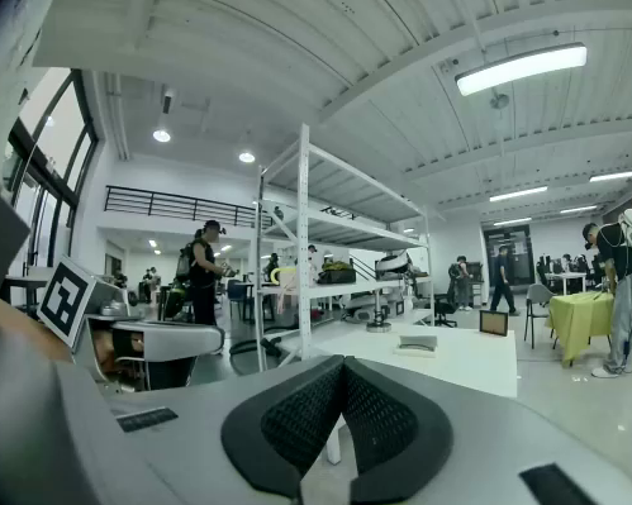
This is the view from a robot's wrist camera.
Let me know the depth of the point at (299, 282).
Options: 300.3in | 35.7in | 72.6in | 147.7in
35.7in

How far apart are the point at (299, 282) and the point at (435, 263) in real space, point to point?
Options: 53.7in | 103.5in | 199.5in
199.5in

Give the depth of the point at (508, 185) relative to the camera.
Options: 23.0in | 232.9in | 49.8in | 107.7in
107.7in

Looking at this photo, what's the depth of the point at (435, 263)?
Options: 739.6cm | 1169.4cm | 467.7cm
467.7cm

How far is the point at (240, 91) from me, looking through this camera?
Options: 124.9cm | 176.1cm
176.1cm

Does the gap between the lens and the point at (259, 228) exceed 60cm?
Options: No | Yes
Yes

